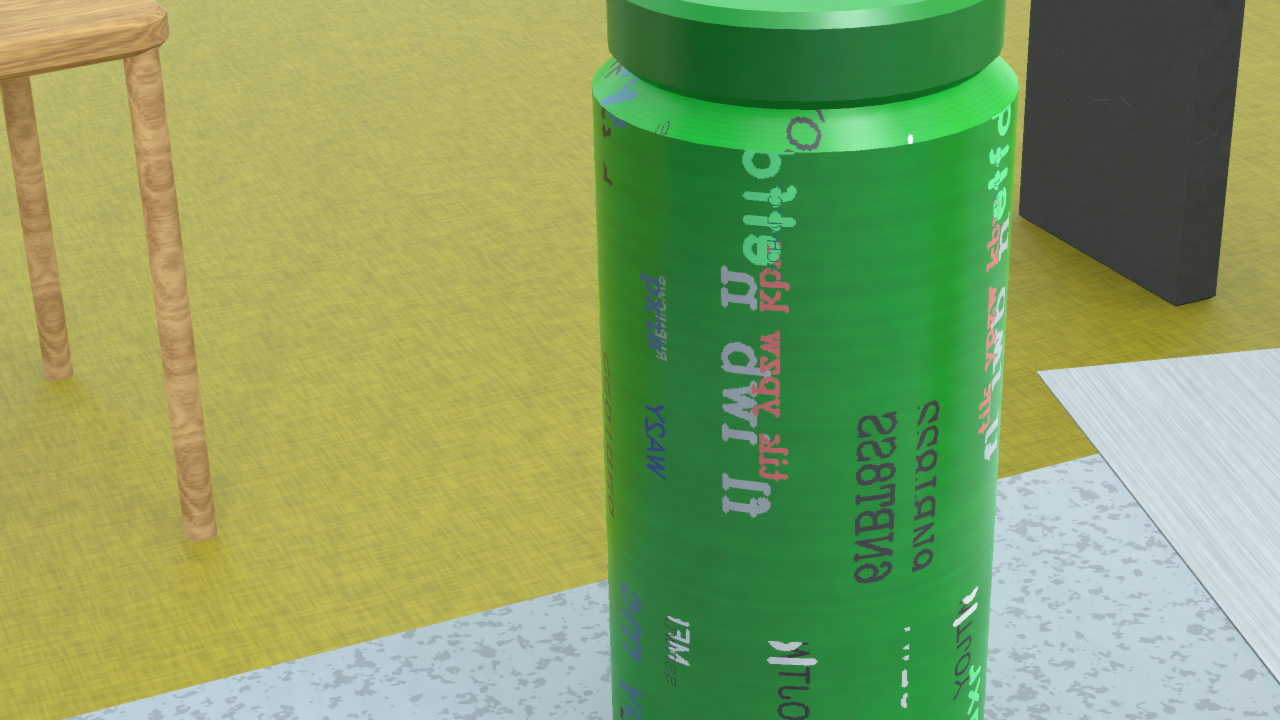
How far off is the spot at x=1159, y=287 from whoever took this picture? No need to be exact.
2.25 meters.

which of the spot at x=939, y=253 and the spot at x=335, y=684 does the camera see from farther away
The spot at x=335, y=684.

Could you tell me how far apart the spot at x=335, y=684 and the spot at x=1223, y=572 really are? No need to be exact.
0.19 meters.

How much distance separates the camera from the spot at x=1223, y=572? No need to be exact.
0.46 meters.

